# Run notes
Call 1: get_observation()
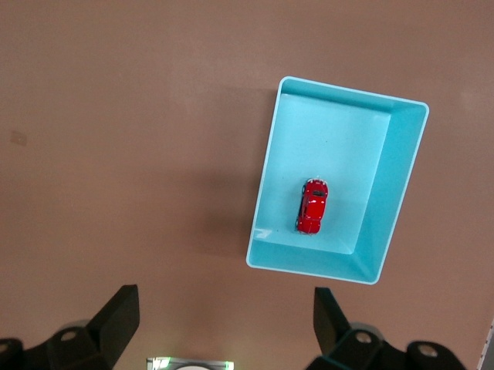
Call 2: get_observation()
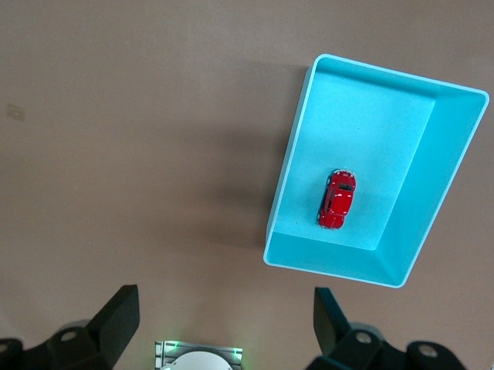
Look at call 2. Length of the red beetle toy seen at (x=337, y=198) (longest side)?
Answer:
10.5 centimeters.
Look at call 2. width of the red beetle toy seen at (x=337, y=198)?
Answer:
4.7 centimeters.
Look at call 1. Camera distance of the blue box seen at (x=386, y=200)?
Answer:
53.9 centimeters.
